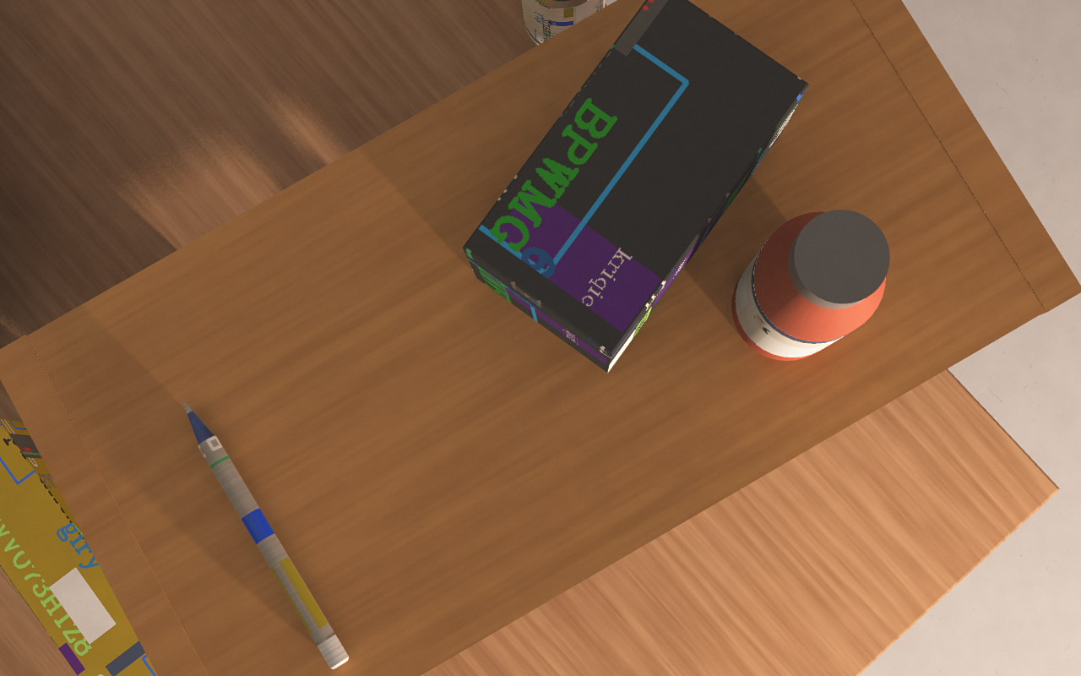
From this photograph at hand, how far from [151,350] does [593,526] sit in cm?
19.1

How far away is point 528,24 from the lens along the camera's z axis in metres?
1.155

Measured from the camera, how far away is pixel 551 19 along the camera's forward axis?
3.597ft

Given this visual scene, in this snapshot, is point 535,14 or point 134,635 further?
point 535,14

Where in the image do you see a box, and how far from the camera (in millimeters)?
(633, 177), 504 millimeters

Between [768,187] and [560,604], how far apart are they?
0.626m

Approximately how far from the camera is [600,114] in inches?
19.96

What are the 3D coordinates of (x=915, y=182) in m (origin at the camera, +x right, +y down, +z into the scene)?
(0.150, -0.062, 0.577)

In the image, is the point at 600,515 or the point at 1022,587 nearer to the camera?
the point at 600,515

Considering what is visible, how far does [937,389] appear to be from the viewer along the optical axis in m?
1.147

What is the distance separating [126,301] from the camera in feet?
1.902

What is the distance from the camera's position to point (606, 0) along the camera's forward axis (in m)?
1.918

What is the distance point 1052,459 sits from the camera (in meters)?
1.838

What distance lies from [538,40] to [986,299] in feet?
2.174

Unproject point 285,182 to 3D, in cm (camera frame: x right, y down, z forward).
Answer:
(-21.0, -12.7, 117.9)

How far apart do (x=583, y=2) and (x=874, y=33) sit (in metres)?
0.511

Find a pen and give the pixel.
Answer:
[268, 543]

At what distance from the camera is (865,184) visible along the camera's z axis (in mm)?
577

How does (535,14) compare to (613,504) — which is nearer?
(613,504)
